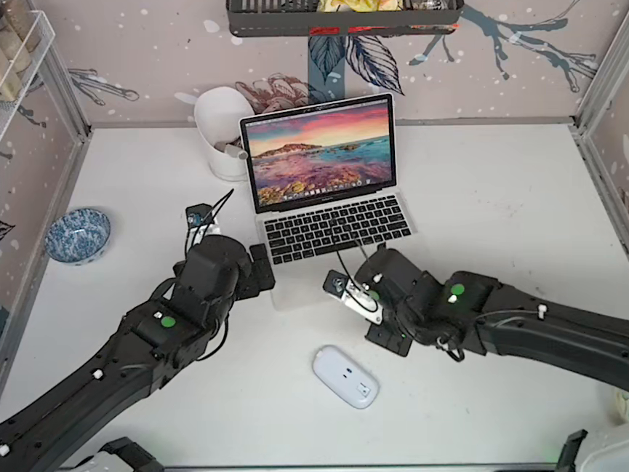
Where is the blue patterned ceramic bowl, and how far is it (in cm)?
(79, 236), 103.3 cm
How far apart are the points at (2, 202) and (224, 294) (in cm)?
59.1
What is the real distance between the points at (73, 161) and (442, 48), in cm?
88.5
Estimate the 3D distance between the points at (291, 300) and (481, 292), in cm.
43.9
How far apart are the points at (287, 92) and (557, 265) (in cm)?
67.2
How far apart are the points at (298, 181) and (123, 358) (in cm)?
57.2
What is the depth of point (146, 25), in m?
1.09
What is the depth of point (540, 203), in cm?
108.3
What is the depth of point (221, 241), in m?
0.66
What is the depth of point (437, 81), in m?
1.22
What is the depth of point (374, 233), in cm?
103.5
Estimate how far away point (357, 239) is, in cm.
102.5
